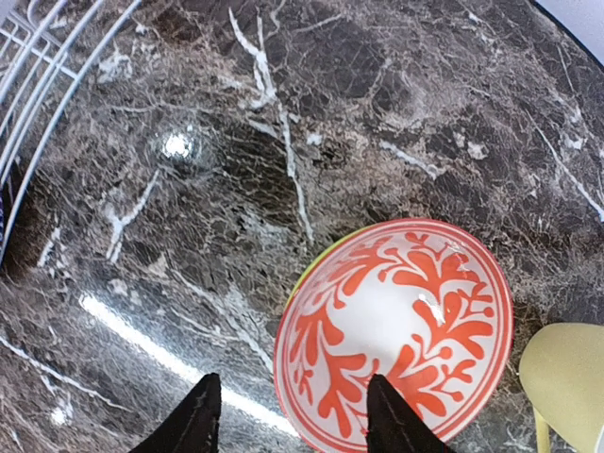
Operator: Left or right of the gripper: the bowl at pixel <406, 301>?
Robot: right
Operator: Please estimate how far the bowl at pixel <406, 301> lies ahead of the gripper tips along its pointing axis.
Robot: about 5.6 centimeters
